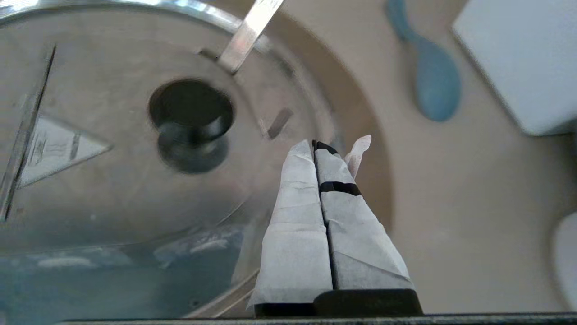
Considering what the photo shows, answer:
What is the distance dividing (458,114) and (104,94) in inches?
9.93

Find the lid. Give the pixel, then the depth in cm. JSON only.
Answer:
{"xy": [112, 194], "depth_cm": 14.0}

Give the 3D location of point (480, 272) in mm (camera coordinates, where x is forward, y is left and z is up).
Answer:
(166, -111, -63)

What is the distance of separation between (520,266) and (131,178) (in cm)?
22.9

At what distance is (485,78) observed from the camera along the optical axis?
0.269 m

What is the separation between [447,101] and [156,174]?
209 millimetres

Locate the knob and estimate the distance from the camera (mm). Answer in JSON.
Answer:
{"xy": [192, 112], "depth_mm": 145}

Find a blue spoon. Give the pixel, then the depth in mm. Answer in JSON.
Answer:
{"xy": [432, 76], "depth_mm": 219}

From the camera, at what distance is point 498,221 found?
189 millimetres

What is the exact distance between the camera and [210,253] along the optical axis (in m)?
0.138

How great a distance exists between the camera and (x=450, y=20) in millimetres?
309

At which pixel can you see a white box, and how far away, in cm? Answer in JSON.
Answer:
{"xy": [518, 58], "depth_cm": 23.4}

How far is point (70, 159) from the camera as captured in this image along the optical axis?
0.143 meters

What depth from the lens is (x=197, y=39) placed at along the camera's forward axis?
0.204m

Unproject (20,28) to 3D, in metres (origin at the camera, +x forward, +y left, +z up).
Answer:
(0.173, 0.162, 0.081)

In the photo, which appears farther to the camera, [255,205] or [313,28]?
[313,28]

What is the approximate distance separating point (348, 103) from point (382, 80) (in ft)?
0.165

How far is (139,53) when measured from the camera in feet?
0.607

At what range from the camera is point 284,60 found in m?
0.206

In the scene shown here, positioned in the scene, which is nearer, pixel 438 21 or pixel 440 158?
pixel 440 158

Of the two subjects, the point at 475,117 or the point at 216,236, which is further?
the point at 475,117
